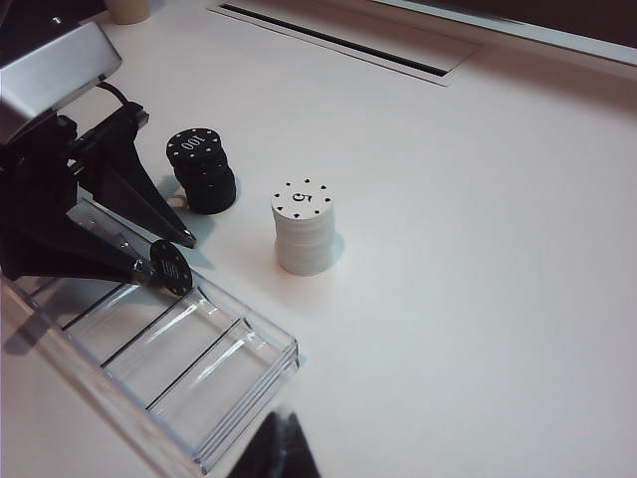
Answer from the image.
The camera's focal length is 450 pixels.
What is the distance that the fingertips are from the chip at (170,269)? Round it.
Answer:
21 centimeters
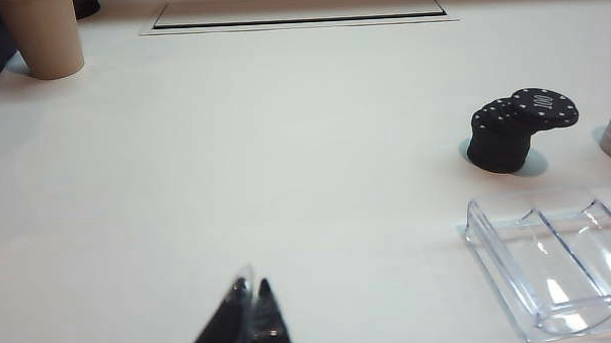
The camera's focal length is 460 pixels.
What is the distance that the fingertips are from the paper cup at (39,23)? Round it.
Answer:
44 centimeters
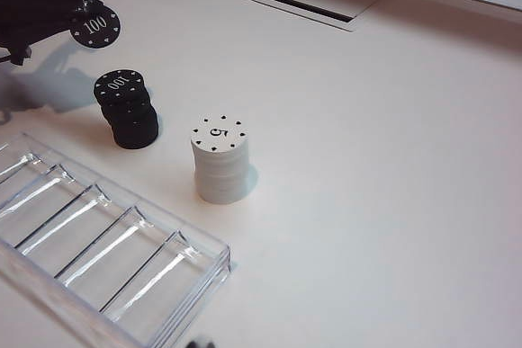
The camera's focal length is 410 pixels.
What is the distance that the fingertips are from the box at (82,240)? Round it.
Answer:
22 centimeters
